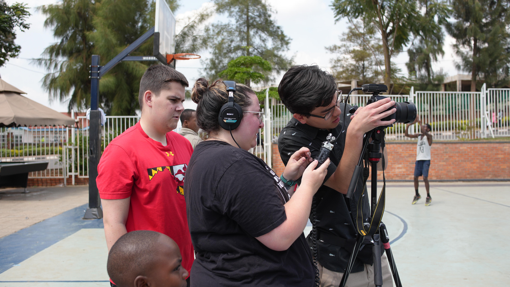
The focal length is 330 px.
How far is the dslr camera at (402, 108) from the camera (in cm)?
152.1
